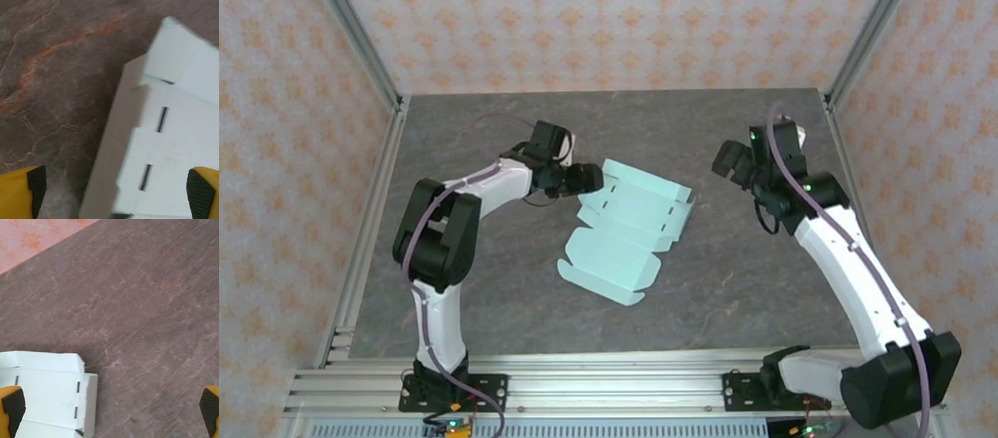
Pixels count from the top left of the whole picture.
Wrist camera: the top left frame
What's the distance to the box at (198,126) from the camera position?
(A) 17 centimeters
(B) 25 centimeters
A
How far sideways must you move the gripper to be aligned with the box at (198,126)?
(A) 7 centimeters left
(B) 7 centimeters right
B
